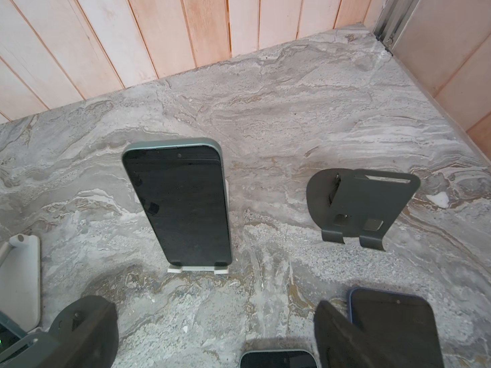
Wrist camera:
(1) How far should the end effector advance along its axis to be level with the black stand at <356, 201>, in inches?
Solution: 4.6 inches
(2) From the tips of the fingers, how far forward along the approach axis is the white phone stand at <5, 280>, in inches?
Solution: 5.5 inches
(3) Which way is the black stand at <356, 201> from the fingertips, left or right, and how far, in inches?
Solution: Right by 5.3 inches
(4) so is the white phone stand at <5, 280> left of the tool tip or what
(Y/N)
Solution: Y
